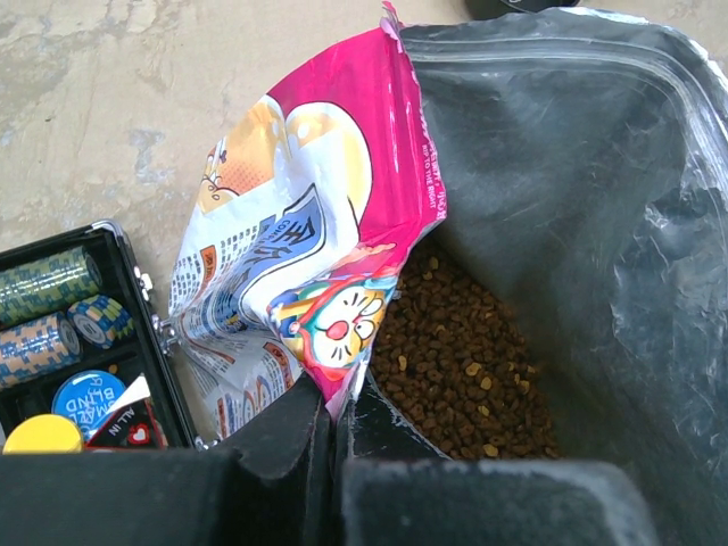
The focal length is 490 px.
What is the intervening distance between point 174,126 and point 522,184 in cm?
34.3

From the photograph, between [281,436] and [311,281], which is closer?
[281,436]

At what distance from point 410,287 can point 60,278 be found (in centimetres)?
24.8

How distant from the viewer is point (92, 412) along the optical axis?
0.349m

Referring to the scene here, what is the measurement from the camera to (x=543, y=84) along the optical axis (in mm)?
174

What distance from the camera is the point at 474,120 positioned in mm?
192

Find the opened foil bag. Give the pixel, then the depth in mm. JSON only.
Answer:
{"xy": [311, 228], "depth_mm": 143}

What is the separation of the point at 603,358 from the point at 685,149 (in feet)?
0.343

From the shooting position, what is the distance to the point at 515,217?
0.822 ft

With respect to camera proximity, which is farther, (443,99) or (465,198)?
(465,198)

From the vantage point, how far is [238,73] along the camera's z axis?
47.4 centimetres

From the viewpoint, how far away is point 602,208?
206 millimetres

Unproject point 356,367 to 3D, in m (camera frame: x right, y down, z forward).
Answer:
(-0.001, 0.019, 0.099)

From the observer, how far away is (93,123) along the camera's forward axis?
0.435 meters

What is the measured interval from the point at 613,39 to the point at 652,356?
11.9cm

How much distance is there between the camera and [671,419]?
0.604 ft

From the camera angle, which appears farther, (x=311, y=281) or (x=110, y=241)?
(x=110, y=241)

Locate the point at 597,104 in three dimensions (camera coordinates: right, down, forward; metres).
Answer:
(0.085, -0.061, 0.176)
